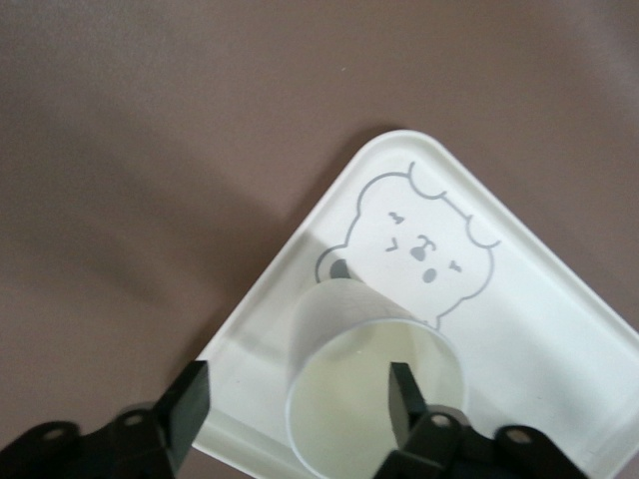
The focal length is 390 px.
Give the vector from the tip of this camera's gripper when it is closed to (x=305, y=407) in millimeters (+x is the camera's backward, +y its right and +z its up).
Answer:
(-11, 2, -12)

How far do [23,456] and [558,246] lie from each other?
275 millimetres

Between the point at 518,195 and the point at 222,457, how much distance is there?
0.238 metres

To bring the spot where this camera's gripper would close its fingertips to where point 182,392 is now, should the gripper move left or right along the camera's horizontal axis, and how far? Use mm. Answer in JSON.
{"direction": "left", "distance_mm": 37}

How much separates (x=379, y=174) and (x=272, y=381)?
0.441 ft

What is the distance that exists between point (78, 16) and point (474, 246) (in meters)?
0.236

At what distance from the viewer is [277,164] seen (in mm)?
206

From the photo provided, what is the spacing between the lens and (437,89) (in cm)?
21.2

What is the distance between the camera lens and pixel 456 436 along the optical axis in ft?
0.340

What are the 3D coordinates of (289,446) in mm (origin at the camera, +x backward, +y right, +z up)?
(-242, -21, -127)

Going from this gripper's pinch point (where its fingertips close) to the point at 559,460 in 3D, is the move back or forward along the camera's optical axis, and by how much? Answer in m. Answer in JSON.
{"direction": "back", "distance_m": 0.071}

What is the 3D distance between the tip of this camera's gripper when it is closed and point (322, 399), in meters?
0.038

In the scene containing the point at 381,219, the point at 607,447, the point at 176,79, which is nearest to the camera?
the point at 176,79

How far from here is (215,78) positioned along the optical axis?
0.629ft

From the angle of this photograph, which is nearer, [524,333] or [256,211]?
[256,211]

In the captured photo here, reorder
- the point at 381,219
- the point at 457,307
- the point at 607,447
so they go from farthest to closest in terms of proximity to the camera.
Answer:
the point at 607,447, the point at 457,307, the point at 381,219

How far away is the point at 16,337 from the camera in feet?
0.660

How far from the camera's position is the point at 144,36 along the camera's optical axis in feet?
0.599

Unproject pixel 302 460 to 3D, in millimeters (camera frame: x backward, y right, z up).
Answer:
(-149, -8, -84)

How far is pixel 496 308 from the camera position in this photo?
24.3cm

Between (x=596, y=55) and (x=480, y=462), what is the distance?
0.784 ft

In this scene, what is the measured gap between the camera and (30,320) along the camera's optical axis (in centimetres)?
20.1

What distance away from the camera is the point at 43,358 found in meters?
0.206

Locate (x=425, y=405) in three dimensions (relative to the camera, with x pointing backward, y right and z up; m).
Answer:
(-0.121, 0.032, -0.051)

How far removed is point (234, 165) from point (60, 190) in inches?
3.38

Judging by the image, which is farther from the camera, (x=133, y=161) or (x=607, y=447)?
(x=607, y=447)

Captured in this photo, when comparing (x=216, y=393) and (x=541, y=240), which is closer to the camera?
(x=216, y=393)
